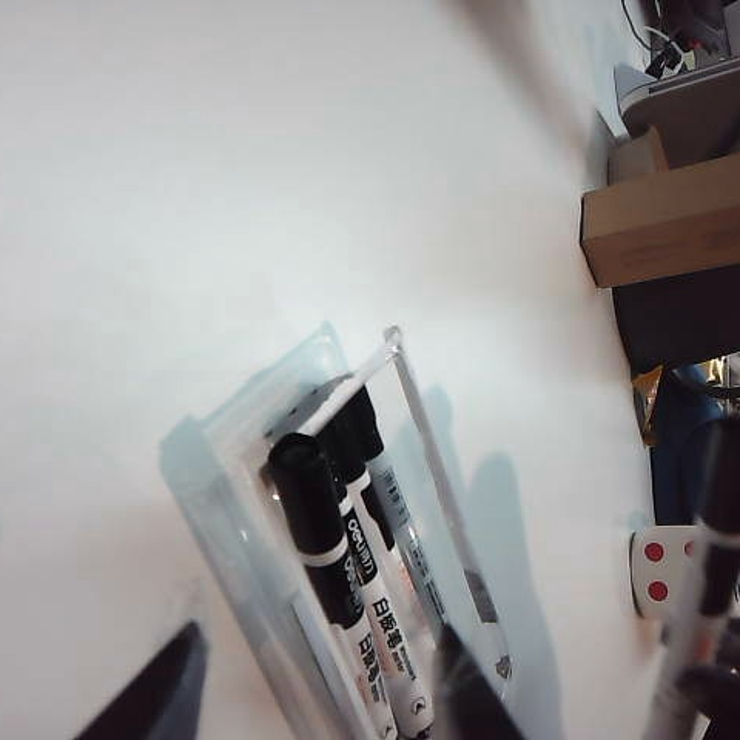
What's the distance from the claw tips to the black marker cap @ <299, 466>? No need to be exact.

~3 inches.

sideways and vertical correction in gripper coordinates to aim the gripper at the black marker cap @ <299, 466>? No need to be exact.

1 inch to the left, then 1 inch down.

